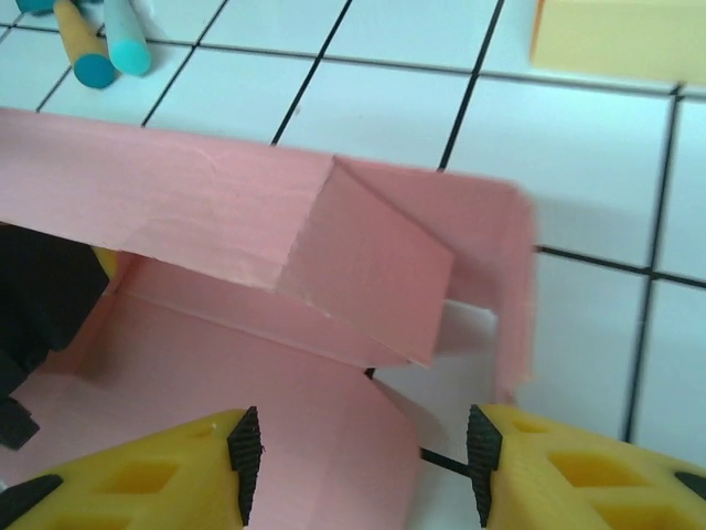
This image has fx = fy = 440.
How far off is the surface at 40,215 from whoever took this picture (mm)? Its depth is about 117 millimeters.
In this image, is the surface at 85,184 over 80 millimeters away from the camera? Yes.
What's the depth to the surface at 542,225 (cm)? That's 20.1 centimeters.
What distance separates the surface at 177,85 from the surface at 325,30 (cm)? My estimate is 10.8 centimeters.
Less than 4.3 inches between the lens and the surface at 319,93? No.
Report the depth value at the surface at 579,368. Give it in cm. Close to 17.3 centimeters.
